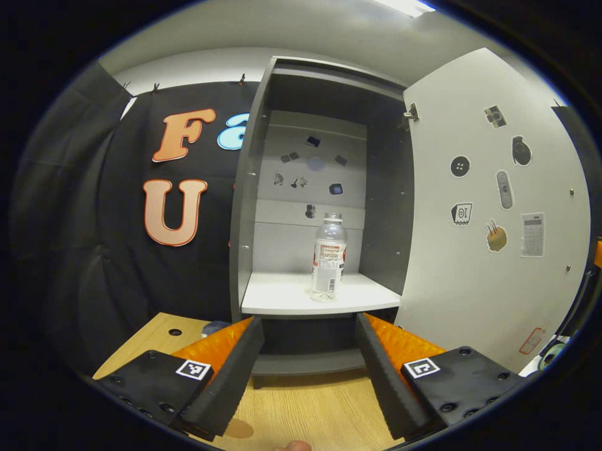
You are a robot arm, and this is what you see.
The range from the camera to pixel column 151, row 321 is 22.5 inches.
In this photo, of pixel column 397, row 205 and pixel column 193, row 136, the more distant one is pixel column 193, row 136.
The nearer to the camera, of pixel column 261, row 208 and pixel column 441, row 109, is pixel column 441, row 109.
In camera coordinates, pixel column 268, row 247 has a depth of 23.3 inches.
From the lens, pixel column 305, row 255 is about 23.8 inches away.
